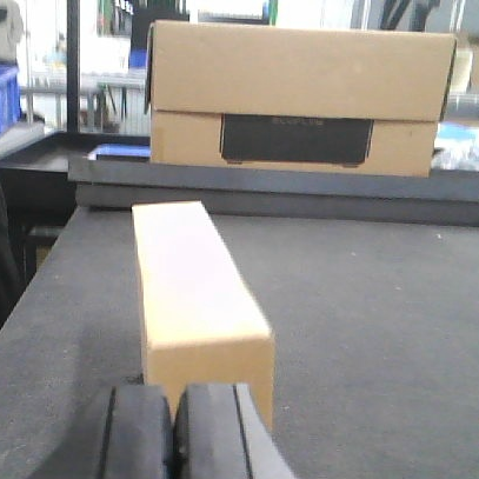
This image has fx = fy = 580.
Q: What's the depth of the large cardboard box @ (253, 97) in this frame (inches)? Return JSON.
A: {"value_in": 35.7}
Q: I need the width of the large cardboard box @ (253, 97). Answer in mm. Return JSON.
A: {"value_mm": 209}
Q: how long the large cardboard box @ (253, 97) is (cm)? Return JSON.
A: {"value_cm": 46.1}
